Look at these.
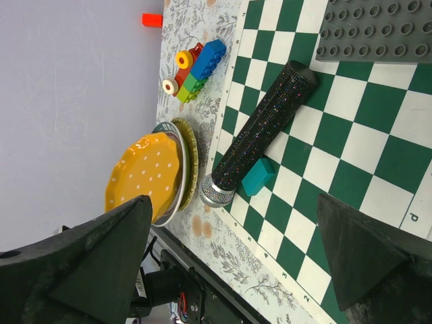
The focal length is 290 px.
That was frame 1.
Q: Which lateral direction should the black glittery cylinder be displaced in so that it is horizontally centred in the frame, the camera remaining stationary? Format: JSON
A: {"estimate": "left"}
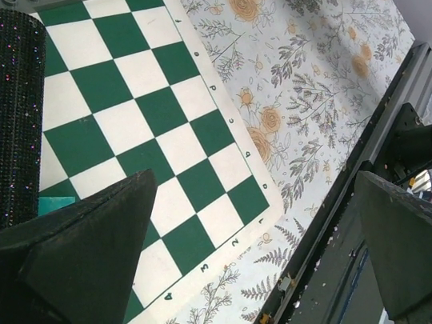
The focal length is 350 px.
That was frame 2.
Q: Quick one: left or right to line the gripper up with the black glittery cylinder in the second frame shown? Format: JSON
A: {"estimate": "left"}
